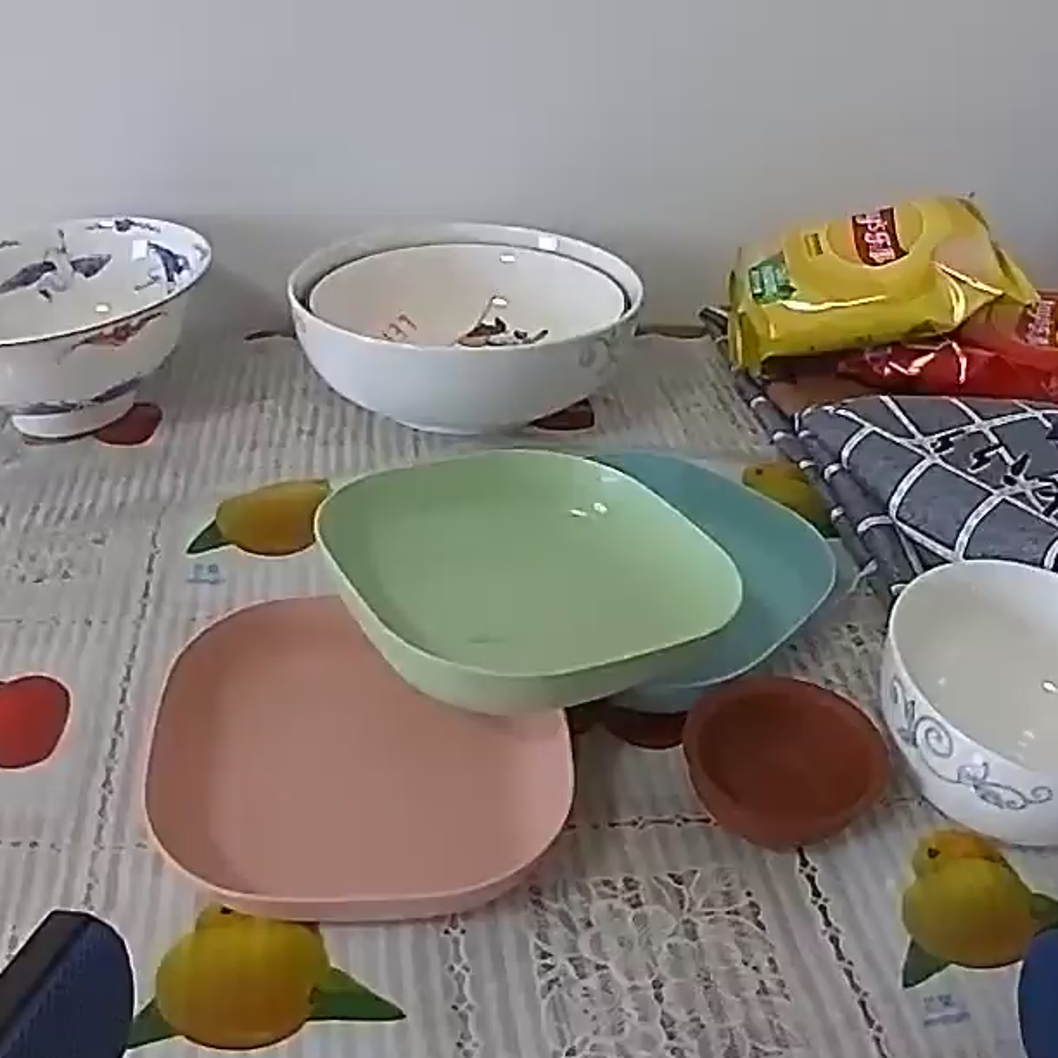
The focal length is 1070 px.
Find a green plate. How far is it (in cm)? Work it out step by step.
Position in the image: (514, 576)
Endpoints: (354, 613), (709, 539)
Size in pixels = √((709 - 354)² + (613 - 539)²) = 363 px
True size ≈ 13.9 cm
Distance = focal length · true size / size in pixels = 1070 · 13.9 / 363 = 41.0 cm
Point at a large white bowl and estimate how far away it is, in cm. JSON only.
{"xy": [408, 294], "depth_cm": 62.5}
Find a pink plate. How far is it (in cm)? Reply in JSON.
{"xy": [313, 787], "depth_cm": 36.0}
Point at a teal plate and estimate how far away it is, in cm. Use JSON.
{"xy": [792, 567], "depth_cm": 45.7}
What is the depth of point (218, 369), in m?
0.608
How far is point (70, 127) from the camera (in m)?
0.560
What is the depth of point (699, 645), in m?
0.358
